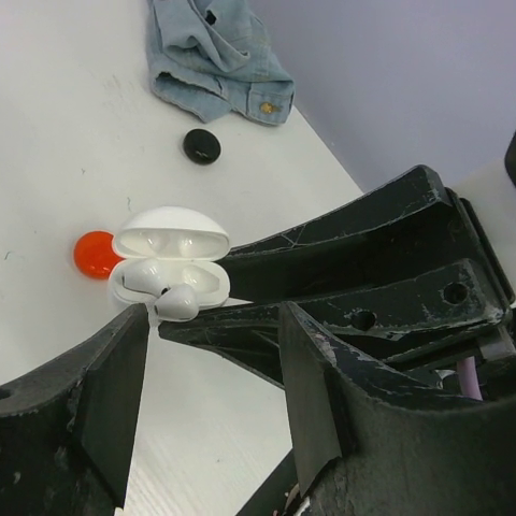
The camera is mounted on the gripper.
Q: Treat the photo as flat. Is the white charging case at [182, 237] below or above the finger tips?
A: above
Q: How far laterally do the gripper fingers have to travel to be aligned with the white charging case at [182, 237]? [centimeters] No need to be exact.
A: 1 cm to the left
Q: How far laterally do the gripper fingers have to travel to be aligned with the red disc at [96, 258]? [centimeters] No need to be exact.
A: 11 cm to the left
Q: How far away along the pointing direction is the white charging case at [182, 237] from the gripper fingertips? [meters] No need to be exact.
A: 0.03 m
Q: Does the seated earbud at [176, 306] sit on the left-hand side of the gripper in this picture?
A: yes
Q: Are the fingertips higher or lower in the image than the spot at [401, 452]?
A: higher
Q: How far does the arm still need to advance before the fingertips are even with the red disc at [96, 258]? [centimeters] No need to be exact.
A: 17 cm
